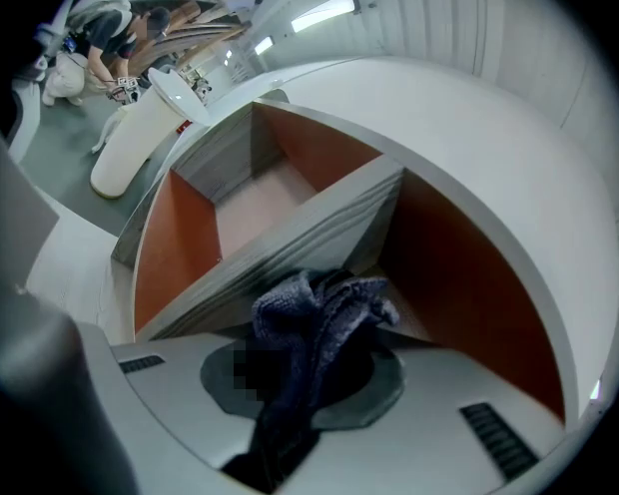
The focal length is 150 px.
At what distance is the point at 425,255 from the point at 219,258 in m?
0.278

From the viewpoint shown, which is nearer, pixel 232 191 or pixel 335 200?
pixel 335 200

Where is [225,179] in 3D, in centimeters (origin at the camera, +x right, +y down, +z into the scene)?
(-18.8, -15.1, 29.3)

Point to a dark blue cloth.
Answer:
(316, 316)

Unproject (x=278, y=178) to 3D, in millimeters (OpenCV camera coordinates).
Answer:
(-64, -140, 284)

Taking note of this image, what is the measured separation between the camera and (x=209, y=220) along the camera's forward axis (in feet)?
0.892

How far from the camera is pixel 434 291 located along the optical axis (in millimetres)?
82

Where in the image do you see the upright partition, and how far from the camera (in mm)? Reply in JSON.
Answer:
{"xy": [291, 246], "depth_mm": 56}

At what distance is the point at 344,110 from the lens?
13.51 inches

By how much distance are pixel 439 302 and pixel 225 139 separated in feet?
1.265

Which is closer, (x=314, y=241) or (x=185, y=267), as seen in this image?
(x=314, y=241)

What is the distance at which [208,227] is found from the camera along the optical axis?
0.257m

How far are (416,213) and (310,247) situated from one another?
2.07 inches

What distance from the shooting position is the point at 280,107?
4.99 inches

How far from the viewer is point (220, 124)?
0.208m

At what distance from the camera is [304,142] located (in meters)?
0.140

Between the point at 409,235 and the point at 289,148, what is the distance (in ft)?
0.765

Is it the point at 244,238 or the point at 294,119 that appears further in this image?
the point at 244,238

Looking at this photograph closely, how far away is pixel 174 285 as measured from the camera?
13.2 centimetres

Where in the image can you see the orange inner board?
(472, 282)
